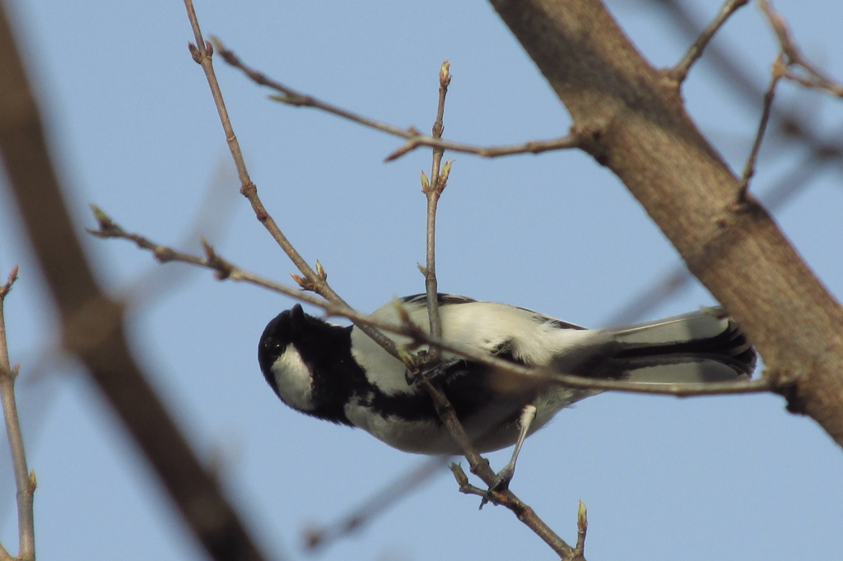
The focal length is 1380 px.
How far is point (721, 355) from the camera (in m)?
0.546
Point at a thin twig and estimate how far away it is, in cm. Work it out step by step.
Position in the image: (416, 334)
Edges: (93, 233), (770, 389)
Apparent size = sqrt((770 - 93)**2 + (389 - 233)**2) = 695 px
Physical size ~ 18.4 cm
Distance = focal length * physical size / apparent size = 1380 * 18.4 / 695 = 36.5 cm
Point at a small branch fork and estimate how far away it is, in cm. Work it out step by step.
Position in the image: (390, 129)
Edges: (216, 48), (577, 146)
Apparent size = sqrt((577 - 216)**2 + (146 - 48)**2) = 374 px
Physical size ~ 10.1 cm
Distance = focal length * physical size / apparent size = 1380 * 10.1 / 374 = 37.3 cm
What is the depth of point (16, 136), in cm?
27.1
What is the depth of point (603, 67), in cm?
36.4
